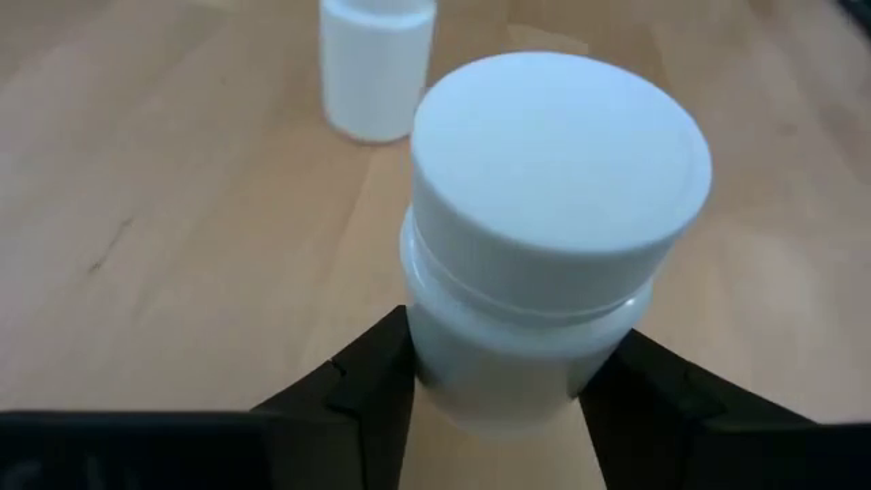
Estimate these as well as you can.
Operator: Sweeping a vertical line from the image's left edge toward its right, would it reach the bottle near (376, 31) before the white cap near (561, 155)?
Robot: yes
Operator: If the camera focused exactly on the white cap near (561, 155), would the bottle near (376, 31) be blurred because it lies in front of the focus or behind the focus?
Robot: behind the focus
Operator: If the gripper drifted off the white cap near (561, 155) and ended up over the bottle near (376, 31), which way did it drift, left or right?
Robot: left
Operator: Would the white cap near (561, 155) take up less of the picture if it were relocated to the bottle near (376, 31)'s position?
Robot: yes
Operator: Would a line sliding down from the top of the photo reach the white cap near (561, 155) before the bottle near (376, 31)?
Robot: no
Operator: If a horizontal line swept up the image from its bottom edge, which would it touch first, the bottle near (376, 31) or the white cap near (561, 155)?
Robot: the white cap
